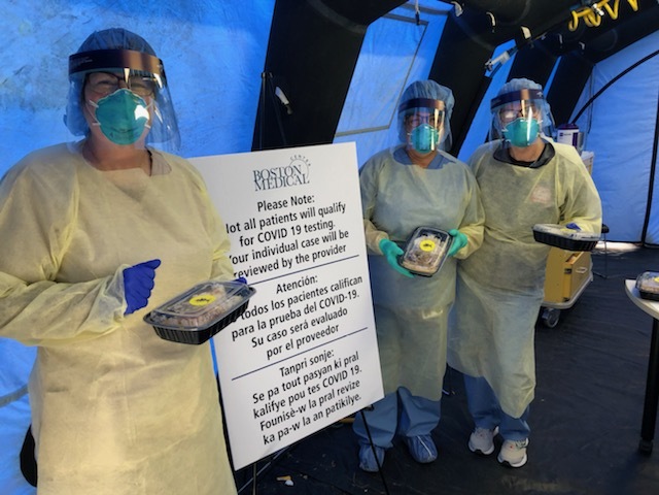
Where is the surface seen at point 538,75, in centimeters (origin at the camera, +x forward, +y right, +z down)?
(386, 168, -138)

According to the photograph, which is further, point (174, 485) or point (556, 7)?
point (556, 7)

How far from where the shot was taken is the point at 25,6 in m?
1.14

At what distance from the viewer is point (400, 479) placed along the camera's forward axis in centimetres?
203

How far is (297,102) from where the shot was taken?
1.93 metres

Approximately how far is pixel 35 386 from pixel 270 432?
2.54 ft

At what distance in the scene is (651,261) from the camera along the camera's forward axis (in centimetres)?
472

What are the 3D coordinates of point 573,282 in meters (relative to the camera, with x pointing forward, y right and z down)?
(3.46, 1.76, 0.25)

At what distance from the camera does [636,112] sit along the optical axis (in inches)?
191

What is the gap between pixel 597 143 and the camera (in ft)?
16.8

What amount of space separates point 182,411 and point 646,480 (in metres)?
1.97

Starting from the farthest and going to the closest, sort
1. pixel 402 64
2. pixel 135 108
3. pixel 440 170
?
1. pixel 402 64
2. pixel 440 170
3. pixel 135 108

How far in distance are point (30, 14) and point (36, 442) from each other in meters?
0.99

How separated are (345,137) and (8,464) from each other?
77.5 inches

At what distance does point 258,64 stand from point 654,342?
6.51ft

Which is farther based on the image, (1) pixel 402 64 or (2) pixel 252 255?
(1) pixel 402 64

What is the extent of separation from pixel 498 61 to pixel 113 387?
266 centimetres

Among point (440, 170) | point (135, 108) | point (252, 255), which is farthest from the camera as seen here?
point (440, 170)

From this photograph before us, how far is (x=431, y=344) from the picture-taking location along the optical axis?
1916 mm

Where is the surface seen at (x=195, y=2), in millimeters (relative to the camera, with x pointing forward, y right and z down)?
(1525, -428, -779)

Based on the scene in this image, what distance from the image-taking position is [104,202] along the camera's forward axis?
0.99 metres

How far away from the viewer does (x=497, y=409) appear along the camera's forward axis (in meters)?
2.13

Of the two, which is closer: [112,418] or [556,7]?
[112,418]
